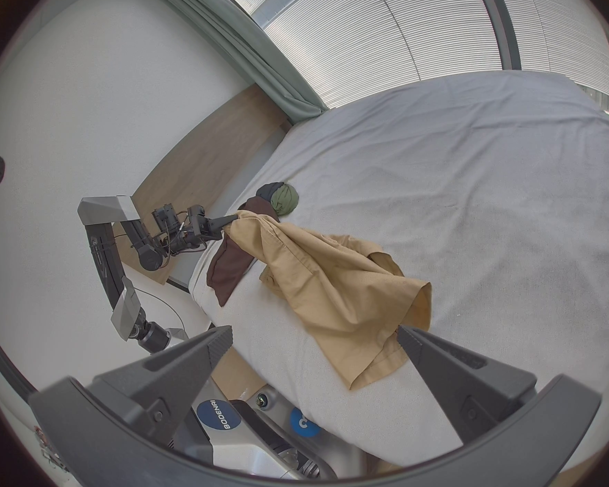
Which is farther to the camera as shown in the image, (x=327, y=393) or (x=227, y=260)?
(x=227, y=260)

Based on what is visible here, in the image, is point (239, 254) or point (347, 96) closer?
point (239, 254)

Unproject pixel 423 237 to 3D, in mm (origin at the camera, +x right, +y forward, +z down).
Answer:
(223, 294, -10)

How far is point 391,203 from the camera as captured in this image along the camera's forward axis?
1.243ft

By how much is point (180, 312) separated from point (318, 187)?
101.8 centimetres

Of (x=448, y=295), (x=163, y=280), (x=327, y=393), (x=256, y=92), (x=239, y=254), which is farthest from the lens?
(x=256, y=92)

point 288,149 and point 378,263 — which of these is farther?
point 288,149

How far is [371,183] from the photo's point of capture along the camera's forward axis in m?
0.45

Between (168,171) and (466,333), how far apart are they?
126.4 cm

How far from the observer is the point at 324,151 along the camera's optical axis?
2.335 feet

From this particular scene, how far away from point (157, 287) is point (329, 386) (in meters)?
1.01

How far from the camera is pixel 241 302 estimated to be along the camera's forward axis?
0.52m

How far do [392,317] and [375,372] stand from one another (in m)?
0.10

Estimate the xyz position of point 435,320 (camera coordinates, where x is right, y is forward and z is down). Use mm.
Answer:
(195, 217, 119)

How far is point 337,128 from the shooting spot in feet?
2.59

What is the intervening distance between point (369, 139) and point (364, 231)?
0.42 meters

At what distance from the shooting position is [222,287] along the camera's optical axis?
607 millimetres

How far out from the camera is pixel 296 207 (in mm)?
616

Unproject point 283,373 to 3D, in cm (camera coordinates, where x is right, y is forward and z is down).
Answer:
(-4.6, 32.2, 26.9)

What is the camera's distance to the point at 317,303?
32.5 centimetres

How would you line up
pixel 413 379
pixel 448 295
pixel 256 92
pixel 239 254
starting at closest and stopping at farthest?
pixel 413 379 → pixel 448 295 → pixel 239 254 → pixel 256 92

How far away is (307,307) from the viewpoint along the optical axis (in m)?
0.33

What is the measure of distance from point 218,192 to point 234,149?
306 millimetres
